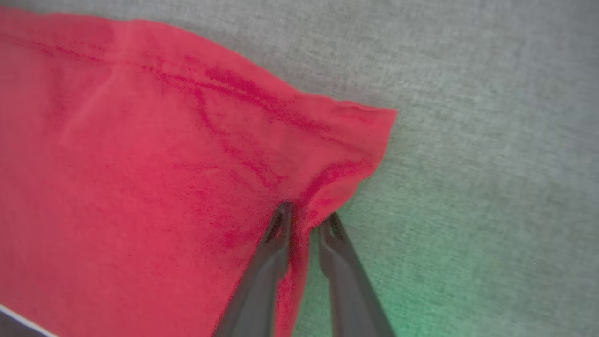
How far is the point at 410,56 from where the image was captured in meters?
0.09

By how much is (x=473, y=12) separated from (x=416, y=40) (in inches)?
0.85

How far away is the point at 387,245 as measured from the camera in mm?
96

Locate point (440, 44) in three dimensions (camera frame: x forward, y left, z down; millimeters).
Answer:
(85, -53, -53)

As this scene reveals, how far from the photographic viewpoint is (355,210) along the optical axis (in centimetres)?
9.8

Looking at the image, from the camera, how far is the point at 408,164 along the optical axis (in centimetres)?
9.2

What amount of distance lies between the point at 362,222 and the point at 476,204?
43mm

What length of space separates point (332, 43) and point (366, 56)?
15 millimetres

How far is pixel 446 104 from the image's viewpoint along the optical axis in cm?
8.7

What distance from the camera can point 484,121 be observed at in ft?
0.28

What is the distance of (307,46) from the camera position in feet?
0.32

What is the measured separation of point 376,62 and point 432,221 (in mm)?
67

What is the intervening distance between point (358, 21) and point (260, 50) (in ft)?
0.14

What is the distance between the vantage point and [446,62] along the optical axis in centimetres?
8.6

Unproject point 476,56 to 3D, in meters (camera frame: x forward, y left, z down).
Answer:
(0.083, -0.066, -0.048)

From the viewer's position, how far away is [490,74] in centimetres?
8.3

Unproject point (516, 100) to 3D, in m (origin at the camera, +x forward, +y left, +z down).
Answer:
(0.082, -0.080, -0.031)

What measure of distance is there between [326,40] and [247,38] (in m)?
0.04
